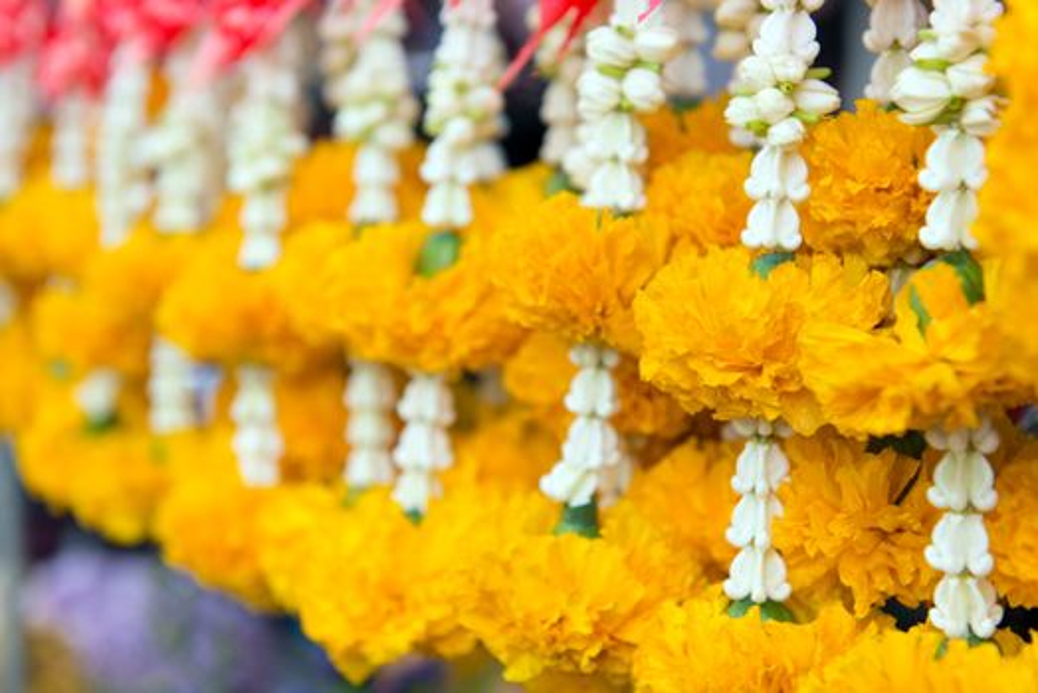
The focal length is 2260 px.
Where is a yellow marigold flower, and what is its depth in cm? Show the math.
Pixel: (747, 329)
Endpoints: (642, 353), (886, 297)
Apparent size = √((886 - 642)² + (353 - 297)²) = 250 px
Actual size ≈ 6.2 cm
Depth = focal length × actual size / apparent size = 2260 × 6.2 / 250 = 56.0 cm
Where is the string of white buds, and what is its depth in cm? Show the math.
Pixel: (266, 145)
Endpoints: (254, 268), (286, 30)
Apparent size = √((286 - 254)² + (268 - 30)²) = 240 px
Actual size ≈ 8.0 cm
Depth = focal length × actual size / apparent size = 2260 × 8.0 / 240 = 75.3 cm
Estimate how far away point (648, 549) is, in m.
0.616
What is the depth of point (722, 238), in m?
0.602
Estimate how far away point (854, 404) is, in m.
0.536
